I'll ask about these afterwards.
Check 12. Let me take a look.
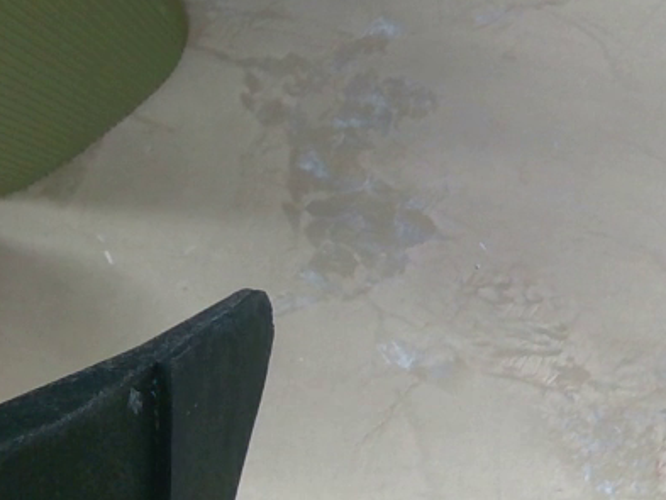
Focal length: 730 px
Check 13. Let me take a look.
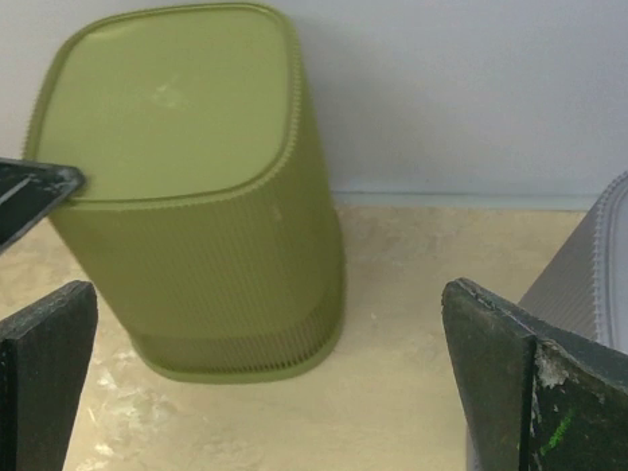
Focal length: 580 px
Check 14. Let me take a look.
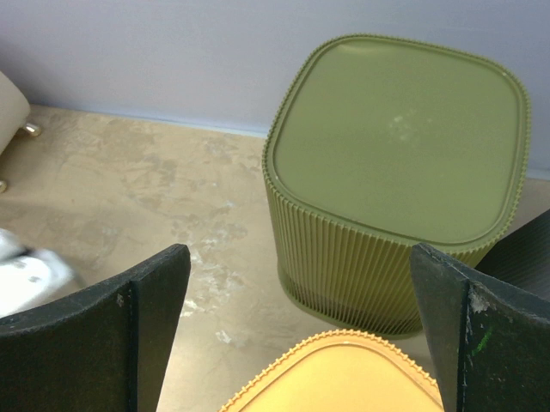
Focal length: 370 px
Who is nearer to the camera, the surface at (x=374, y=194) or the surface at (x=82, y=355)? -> The surface at (x=82, y=355)
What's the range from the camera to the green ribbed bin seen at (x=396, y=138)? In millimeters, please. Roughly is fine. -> 291 millimetres
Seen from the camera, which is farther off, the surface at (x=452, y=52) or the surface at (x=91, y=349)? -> The surface at (x=452, y=52)
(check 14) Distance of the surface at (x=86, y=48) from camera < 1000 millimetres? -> Yes
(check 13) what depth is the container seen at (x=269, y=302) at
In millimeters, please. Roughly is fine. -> 474 millimetres
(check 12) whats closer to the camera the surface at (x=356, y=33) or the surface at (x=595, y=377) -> The surface at (x=595, y=377)
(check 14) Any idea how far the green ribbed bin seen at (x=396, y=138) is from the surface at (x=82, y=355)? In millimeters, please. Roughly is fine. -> 266 millimetres
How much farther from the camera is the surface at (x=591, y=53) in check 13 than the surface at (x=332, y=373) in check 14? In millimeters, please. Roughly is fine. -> 306 millimetres
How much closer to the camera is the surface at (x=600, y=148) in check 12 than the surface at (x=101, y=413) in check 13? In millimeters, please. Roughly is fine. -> 166 millimetres
